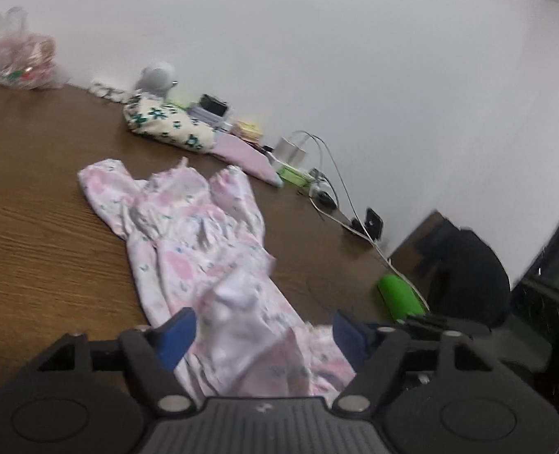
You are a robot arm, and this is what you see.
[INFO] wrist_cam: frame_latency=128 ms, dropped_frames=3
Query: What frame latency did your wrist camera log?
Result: 128 ms
Query: The bright green cylinder at pixel <401, 294> is how far from the folded pink cloth at pixel <244, 157>? (Unit: cm) Answer in JSON.
Result: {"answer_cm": 41.5}
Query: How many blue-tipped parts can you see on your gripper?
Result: There are two blue-tipped parts.
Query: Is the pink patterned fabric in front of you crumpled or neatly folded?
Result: Crumpled
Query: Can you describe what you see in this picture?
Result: A crumpled pink and white floral cloth lies on a brown wooden table in front of a dark gripper, with other cloths, cables and small items along the table's far edge by a pale wall.
Query: i need the depth for the bright green cylinder at pixel <401, 294>
(Unit: cm) Answer in JSON.
Result: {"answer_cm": 47.1}
